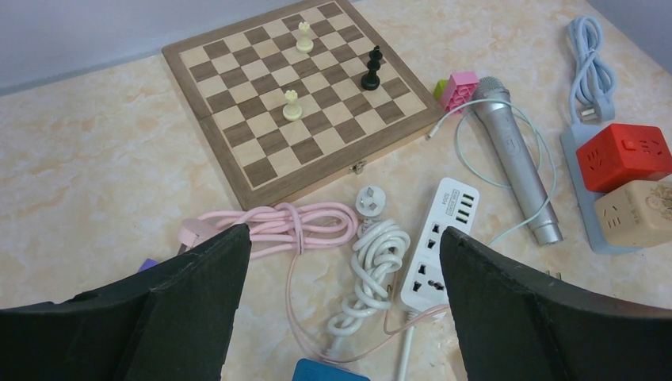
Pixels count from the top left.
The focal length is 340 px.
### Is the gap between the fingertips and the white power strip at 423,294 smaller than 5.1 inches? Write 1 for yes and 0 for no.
0

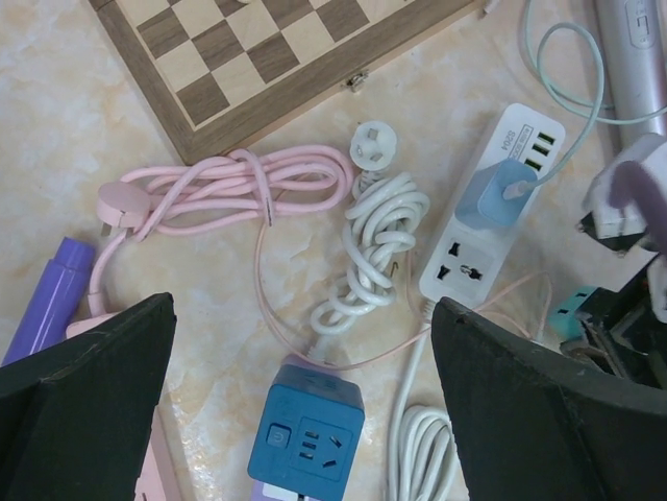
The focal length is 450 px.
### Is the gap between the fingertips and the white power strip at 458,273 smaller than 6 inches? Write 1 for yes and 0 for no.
0

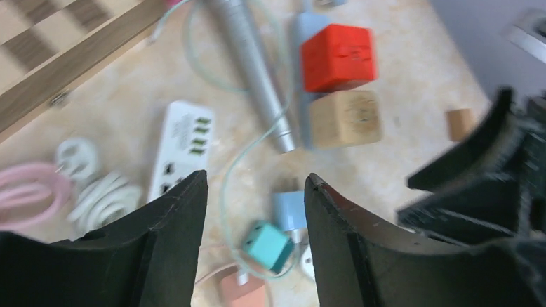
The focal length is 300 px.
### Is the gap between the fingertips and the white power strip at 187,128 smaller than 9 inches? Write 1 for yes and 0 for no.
1

